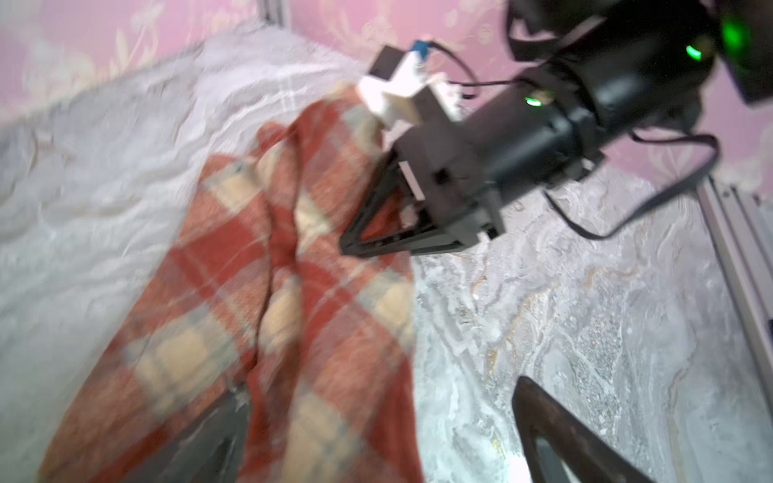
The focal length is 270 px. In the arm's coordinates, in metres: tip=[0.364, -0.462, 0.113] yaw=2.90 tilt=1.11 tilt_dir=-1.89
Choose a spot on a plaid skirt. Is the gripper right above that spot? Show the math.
Plaid skirt: at (268, 259)
Going straight down, the gripper lands at: (361, 417)
Gap right in the image ≈ -0.081 m
Gap up in the image ≈ 0.104 m
Image right, in the arm's axes = (cos(yaw), sin(yaw)) = (cos(2.90), sin(2.90)) = (-0.971, 0.239)
Image up, in the arm's axes = (-sin(yaw), cos(yaw)) = (-0.239, -0.971)
Move = gap right * image right + gap up * image up = -0.081 * (-0.971, 0.239) + 0.104 * (-0.239, -0.971) = (0.054, -0.120) m
New position = tip + move = (0.364, -0.462) + (0.054, -0.120) = (0.418, -0.582) m
Length of the move = sqrt(0.054^2 + (-0.120)^2) = 0.132 m
Lined up (within 0.02 m)? 0.132 >= 0.02, so no
